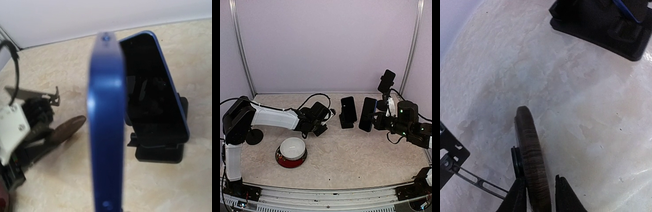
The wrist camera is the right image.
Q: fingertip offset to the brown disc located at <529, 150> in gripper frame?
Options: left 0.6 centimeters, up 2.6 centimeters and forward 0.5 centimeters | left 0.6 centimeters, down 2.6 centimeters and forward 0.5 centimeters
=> left 0.6 centimeters, up 2.6 centimeters and forward 0.5 centimeters
